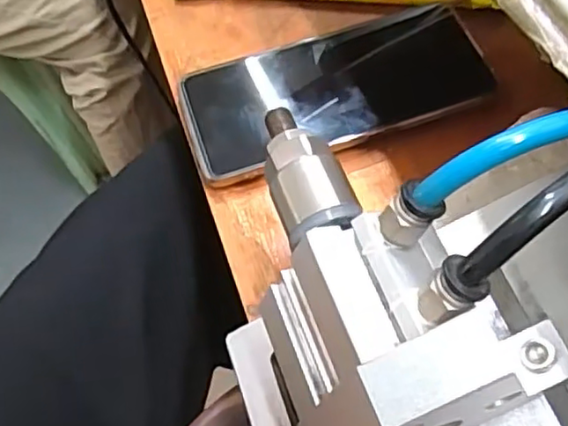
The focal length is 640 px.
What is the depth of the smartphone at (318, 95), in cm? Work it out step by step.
Edges: (190, 140), (478, 47)
Actual size across the view ~ 16.6 cm
Size in pixels = sqrt((478 - 190)**2 + (140 - 47)**2) = 303 px
Depth = focal length * actual size / size in pixels = 640 * 16.6 / 303 = 35.1 cm
